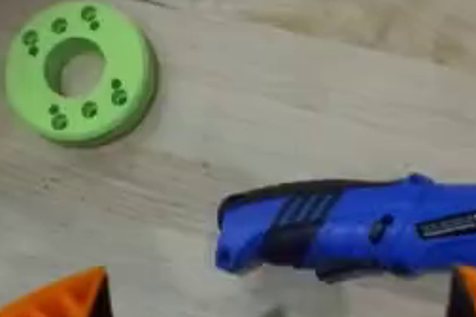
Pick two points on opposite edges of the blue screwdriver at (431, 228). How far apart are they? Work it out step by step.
Actual span ≈ 4.9 cm
Edge pixels: (429, 177), (433, 269)
Apparent span = √((433 − 429)² + (269 − 177)²) = 92 px
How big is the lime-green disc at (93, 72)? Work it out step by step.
Actual span ≈ 9.0 cm
Edge pixels: (6, 72), (153, 72)
Apparent span = 153 − 6 = 147 px
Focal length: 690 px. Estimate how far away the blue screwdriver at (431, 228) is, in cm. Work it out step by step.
Distance from the camera = focal length × actual span ÷ apparent span = 690 × 4.9 ÷ 92 = 36.8 cm
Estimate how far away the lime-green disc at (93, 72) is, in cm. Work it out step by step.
Distance from the camera = focal length × actual span ÷ apparent span = 690 × 9.0 ÷ 147 = 42.2 cm
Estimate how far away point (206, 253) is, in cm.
40.7
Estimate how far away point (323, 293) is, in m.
0.396
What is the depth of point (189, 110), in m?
0.421
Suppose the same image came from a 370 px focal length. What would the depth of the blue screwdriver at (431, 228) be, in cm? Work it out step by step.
Distance from the camera = focal length × actual span ÷ apparent span = 370 × 4.9 ÷ 92 = 19.7 cm
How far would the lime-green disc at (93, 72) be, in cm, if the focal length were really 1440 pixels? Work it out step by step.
Distance from the camera = focal length × actual span ÷ apparent span = 1440 × 9.0 ÷ 147 = 88.2 cm
